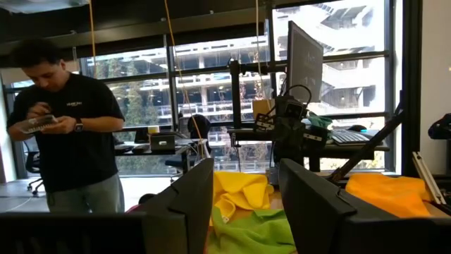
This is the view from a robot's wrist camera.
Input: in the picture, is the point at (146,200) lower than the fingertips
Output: Yes.
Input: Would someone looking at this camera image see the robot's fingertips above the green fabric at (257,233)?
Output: Yes.
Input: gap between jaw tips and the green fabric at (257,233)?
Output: It measures 43.9cm.
